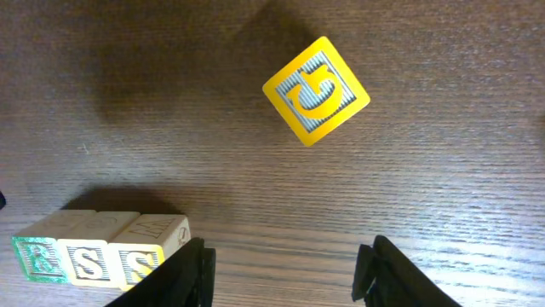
Determine the physical width of the yellow-bordered cube at column 315, row 92.
A) 2cm
B) 3cm
B
